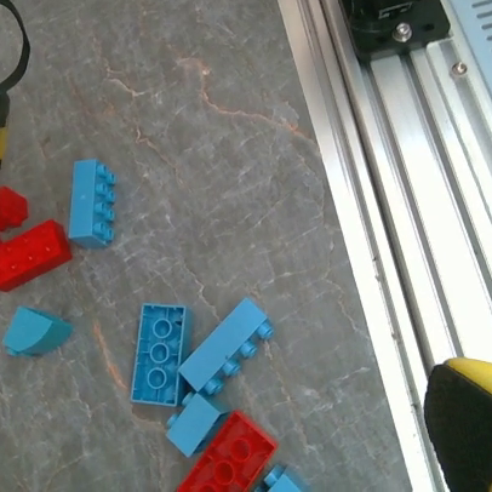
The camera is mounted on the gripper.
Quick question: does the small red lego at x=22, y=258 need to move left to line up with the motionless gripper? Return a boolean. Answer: False
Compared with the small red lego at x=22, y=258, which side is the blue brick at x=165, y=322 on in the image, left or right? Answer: Right
